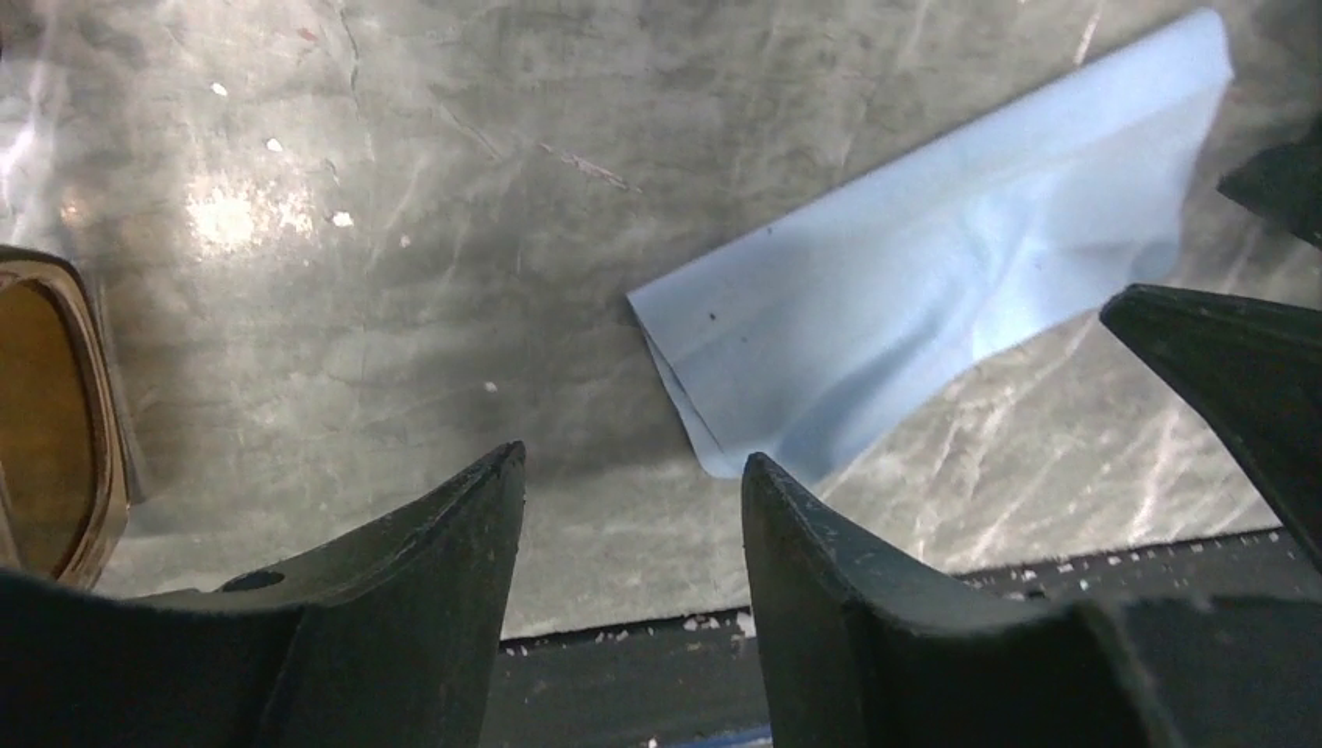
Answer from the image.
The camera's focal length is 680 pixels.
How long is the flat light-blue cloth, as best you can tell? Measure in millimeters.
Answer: 143
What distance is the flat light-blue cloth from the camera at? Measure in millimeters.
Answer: 159
